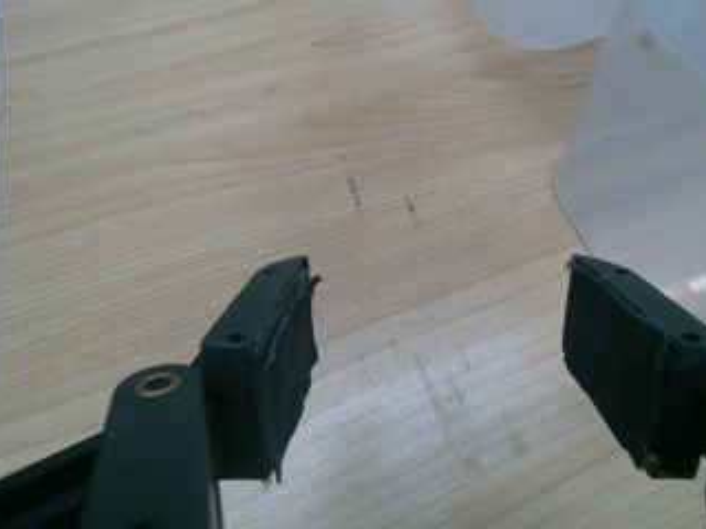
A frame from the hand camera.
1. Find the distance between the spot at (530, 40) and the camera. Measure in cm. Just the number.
22.2
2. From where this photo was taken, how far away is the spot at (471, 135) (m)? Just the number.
0.220
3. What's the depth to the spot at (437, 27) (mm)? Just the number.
258
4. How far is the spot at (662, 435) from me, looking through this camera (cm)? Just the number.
7.0
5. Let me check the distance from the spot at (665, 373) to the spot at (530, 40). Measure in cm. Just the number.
20.2
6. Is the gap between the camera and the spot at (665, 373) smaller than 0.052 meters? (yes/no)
No.
